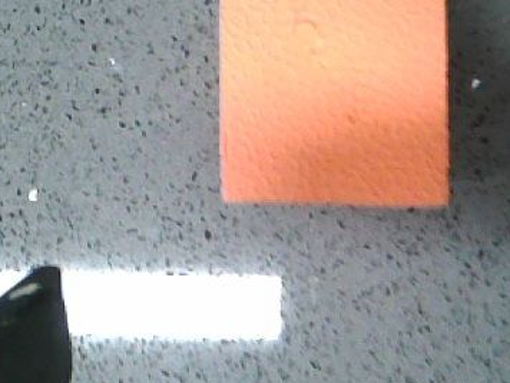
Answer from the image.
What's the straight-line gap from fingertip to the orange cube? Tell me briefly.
0.080 m from the fingertips.

